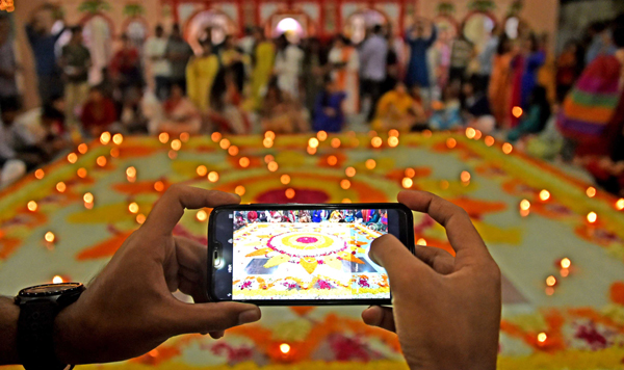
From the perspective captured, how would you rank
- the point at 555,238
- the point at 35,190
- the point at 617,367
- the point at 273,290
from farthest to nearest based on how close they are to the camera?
the point at 35,190 → the point at 555,238 → the point at 617,367 → the point at 273,290

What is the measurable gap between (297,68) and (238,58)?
980mm

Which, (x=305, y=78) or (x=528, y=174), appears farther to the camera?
(x=305, y=78)

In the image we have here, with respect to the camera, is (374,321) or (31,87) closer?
(374,321)

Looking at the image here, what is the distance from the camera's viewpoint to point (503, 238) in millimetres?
2582

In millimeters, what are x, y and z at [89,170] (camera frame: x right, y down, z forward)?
(-2043, -129, 3939)

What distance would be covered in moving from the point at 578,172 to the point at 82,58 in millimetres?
6723

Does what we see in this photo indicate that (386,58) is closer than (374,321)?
No

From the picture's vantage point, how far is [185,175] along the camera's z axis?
3.70 m

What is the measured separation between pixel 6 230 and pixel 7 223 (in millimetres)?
122

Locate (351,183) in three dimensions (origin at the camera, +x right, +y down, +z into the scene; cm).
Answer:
(31, -1, 342)

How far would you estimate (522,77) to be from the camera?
6.26 m

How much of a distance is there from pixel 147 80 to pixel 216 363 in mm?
8248

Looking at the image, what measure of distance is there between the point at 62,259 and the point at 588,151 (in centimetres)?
439

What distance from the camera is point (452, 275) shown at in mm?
742

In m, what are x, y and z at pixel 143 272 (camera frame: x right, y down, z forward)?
(-0.33, 0.17, 0.83)

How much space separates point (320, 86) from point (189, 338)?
591 centimetres

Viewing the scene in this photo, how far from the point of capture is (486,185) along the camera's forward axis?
348 cm

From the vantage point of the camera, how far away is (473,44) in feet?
26.0

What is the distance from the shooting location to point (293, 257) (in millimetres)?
1064

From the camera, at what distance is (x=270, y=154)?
4.38 m

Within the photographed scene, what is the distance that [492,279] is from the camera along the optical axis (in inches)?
29.4

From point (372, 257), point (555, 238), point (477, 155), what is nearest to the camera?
point (372, 257)
